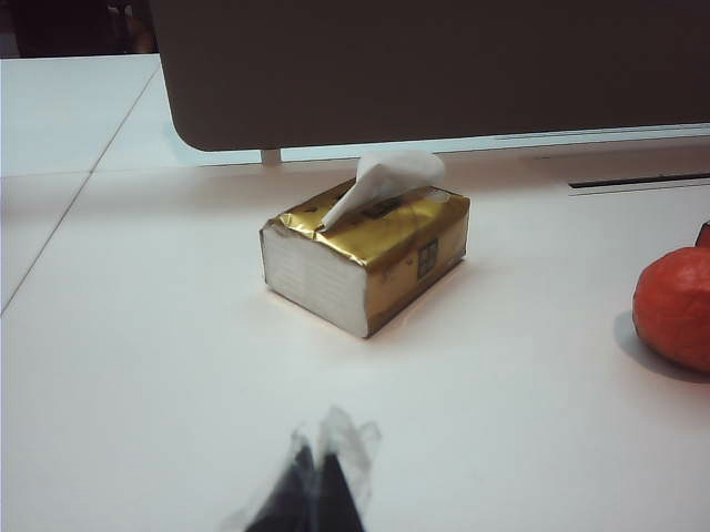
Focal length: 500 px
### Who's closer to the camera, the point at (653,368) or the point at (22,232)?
point at (653,368)

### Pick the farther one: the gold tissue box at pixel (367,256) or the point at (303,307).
point at (303,307)

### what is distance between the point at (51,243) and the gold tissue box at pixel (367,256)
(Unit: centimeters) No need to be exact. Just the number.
30

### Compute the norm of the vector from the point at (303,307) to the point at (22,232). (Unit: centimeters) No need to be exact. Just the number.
29

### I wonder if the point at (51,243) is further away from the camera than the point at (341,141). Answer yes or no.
No.

